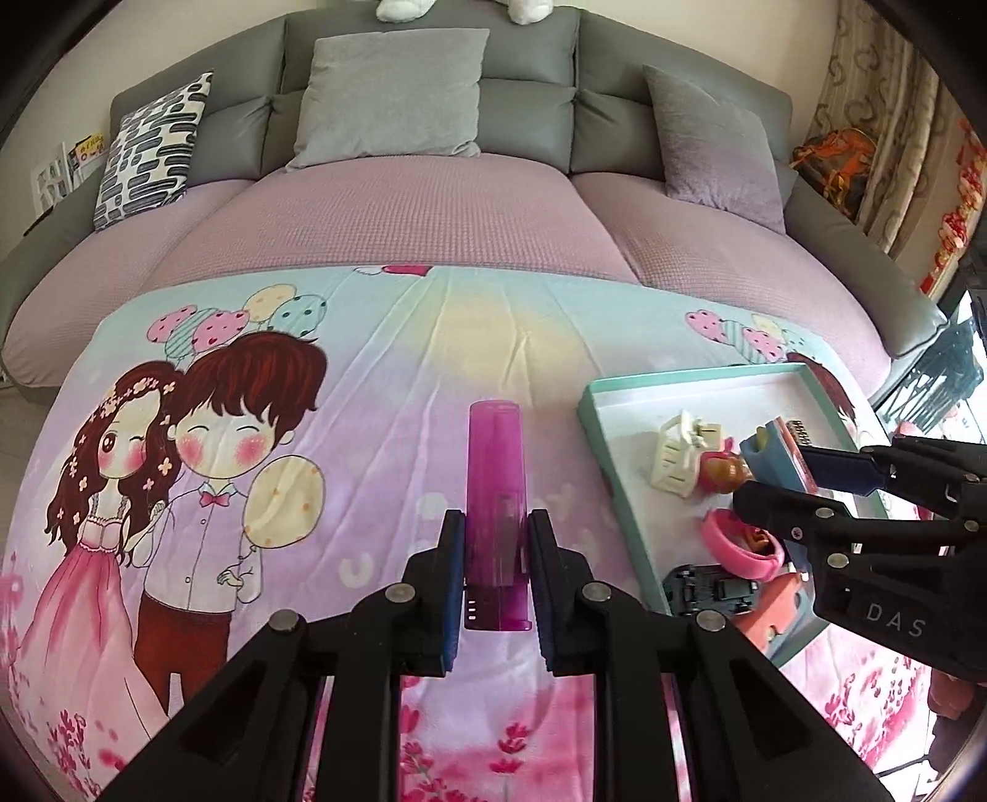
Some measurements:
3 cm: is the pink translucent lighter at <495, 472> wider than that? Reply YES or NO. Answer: NO
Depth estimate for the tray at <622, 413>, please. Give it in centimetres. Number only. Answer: 27.6
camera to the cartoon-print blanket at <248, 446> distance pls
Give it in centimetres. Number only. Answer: 22.8
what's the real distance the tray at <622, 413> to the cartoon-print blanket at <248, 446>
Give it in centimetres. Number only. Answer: 27.7
